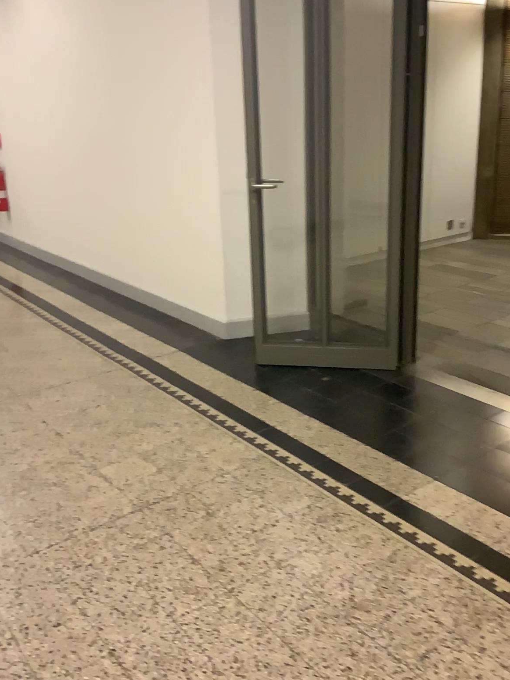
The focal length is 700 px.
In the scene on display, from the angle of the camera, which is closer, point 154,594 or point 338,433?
point 154,594

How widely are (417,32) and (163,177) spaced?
199 centimetres

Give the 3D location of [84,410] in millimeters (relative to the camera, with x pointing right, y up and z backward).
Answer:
(-856, -355, -3583)

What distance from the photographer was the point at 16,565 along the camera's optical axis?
2.41 m

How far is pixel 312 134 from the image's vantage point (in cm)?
373

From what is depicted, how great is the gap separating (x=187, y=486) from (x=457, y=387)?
5.23ft

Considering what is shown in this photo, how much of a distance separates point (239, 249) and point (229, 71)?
1052 mm

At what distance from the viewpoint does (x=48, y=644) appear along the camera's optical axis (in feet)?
6.78

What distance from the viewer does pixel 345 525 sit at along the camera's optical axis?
100 inches

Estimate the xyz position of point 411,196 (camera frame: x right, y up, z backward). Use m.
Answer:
(0.82, 0.76, -3.67)

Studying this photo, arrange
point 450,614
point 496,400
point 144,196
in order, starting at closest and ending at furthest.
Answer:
1. point 450,614
2. point 496,400
3. point 144,196

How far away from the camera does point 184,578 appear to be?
231 centimetres

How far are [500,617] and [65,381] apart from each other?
8.70 ft

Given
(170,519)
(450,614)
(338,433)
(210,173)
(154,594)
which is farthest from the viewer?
(210,173)

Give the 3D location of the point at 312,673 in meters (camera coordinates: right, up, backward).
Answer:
(0.15, -0.89, -1.92)

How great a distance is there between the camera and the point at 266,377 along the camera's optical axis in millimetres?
3888

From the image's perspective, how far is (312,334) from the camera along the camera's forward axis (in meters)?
4.12

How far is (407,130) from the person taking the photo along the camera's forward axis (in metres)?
3.51

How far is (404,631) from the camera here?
2048mm

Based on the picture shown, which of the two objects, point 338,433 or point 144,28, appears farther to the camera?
point 144,28

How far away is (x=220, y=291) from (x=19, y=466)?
1850 mm

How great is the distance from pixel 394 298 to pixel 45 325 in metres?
2.49

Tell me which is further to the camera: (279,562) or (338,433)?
(338,433)
